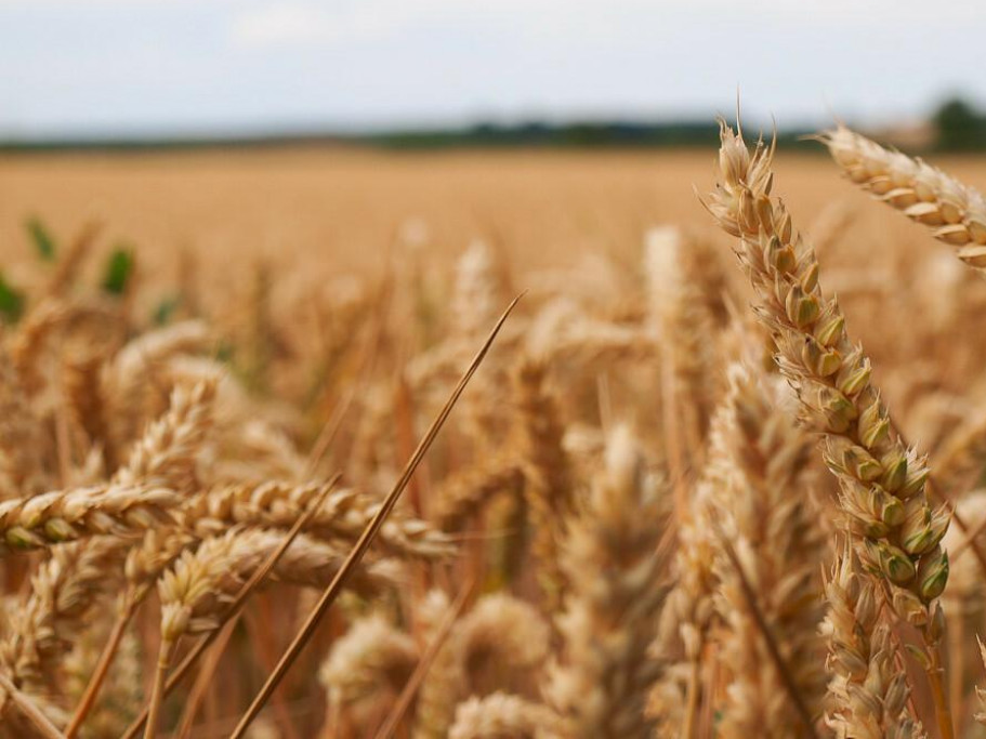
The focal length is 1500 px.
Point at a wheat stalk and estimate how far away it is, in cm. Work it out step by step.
Location: (323, 523)
Opposite edges: (185, 501), (449, 539)
Size in pixels = sqrt((449 - 185)^2 + (539 - 501)^2) = 267 px
Real size ≈ 6.3 cm
Distance = focal length * real size / size in pixels = 1500 * 6.3 / 267 = 35.4 cm
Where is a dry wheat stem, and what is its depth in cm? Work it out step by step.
Location: (836, 396)
Opposite edges: (721, 130), (947, 733)
Size in pixels = sqrt((947 - 721)^2 + (733 - 130)^2) = 644 px
Real size ≈ 11.7 cm
Distance = focal length * real size / size in pixels = 1500 * 11.7 / 644 = 27.3 cm
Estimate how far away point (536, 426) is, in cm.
46.8
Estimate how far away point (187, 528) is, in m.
0.348
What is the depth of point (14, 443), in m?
0.414
